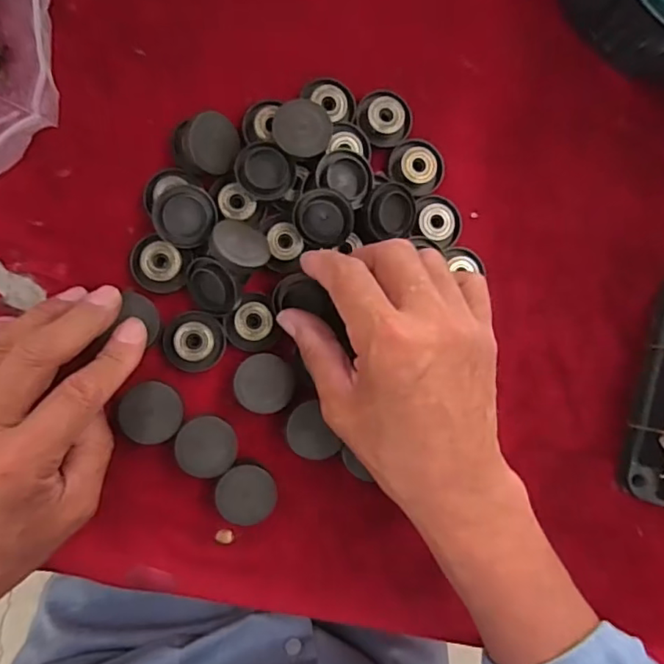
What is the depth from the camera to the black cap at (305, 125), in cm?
31.7
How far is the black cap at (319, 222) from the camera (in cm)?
31.2
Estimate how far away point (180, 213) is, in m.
0.306
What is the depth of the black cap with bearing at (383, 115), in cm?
33.3
